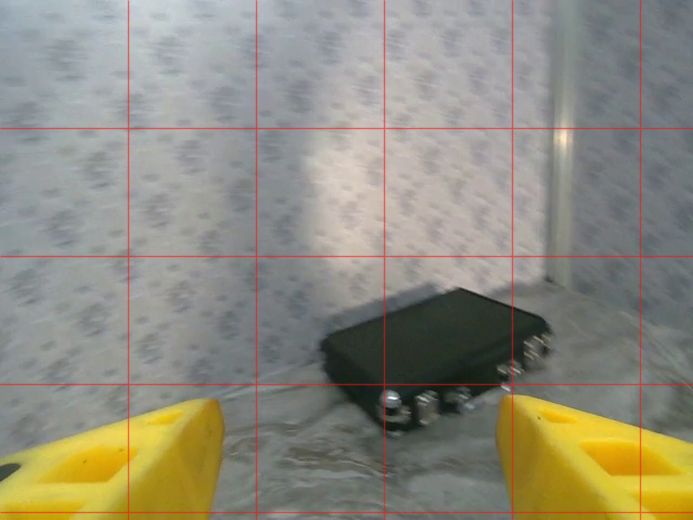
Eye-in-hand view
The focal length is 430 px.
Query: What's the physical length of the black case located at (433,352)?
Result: 31.1 centimeters
